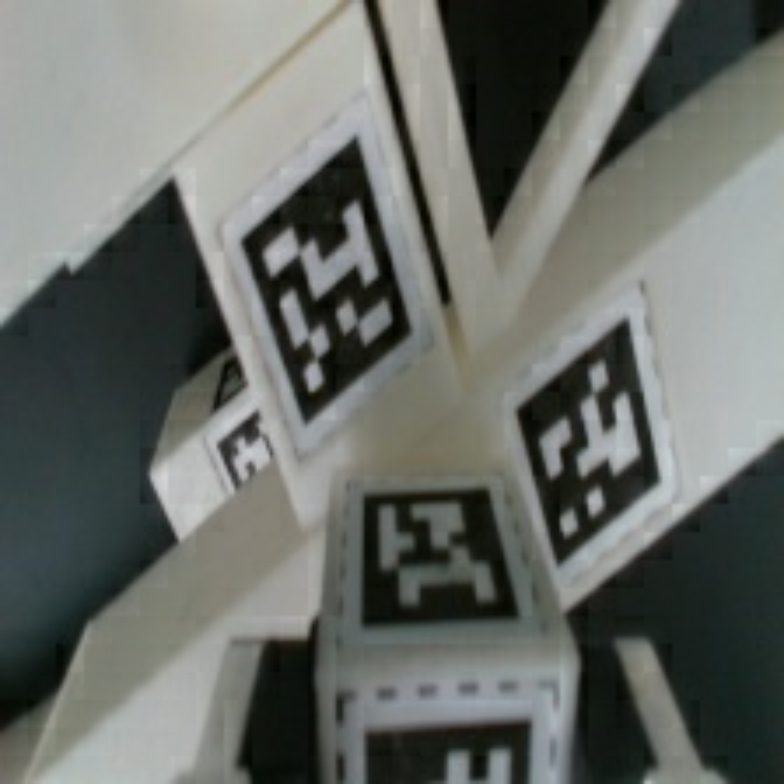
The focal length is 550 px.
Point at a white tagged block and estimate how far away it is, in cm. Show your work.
Pixel: (586, 425)
Edge pixels: (517, 464), (668, 432)
Apparent size = sqrt((668 - 517)^2 + (464 - 432)^2) = 154 px
Physical size ≈ 2.7 cm
Distance from the camera = focal length * physical size / apparent size = 550 * 2.7 / 154 = 9.6 cm
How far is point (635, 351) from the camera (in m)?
0.095
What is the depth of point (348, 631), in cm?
6.5
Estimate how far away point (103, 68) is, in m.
0.079
